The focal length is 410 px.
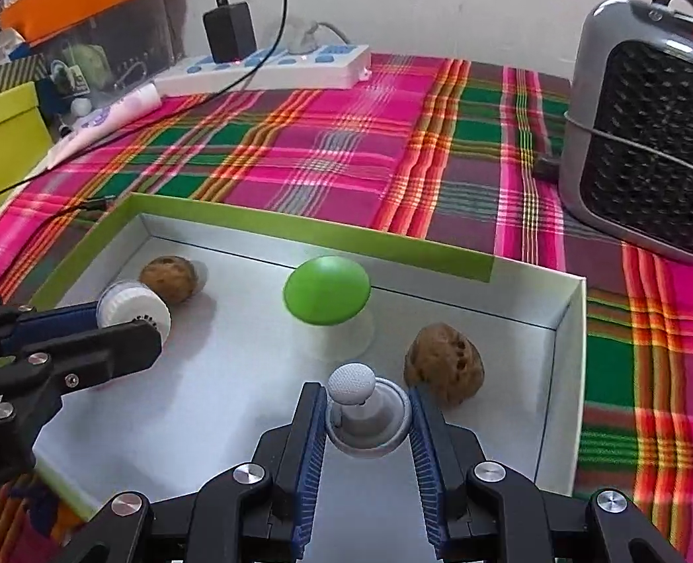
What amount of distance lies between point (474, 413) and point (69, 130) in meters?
0.54

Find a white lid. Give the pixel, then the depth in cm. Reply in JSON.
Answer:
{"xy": [134, 310], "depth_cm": 13.6}

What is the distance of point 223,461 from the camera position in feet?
0.47

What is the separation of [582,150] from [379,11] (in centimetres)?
40.2

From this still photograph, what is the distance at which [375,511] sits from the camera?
0.409 feet

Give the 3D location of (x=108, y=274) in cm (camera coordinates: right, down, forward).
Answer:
(-14.0, -0.5, 21.0)

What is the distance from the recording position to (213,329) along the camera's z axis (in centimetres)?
18.4

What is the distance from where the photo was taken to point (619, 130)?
0.502 feet

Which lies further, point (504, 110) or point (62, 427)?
point (504, 110)

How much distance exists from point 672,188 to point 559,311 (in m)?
0.10

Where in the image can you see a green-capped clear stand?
[326, 290]

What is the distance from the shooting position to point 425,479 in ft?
0.27

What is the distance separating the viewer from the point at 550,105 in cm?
31.7

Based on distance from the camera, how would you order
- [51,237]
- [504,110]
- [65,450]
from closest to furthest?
[65,450]
[51,237]
[504,110]

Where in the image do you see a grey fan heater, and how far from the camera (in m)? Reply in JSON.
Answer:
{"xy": [669, 128], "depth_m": 0.135}

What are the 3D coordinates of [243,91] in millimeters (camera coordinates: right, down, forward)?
(-110, -200, 387)

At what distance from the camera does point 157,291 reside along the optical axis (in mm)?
180

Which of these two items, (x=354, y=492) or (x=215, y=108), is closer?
(x=354, y=492)

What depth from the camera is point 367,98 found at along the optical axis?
339 millimetres

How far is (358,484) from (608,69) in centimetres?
20.5
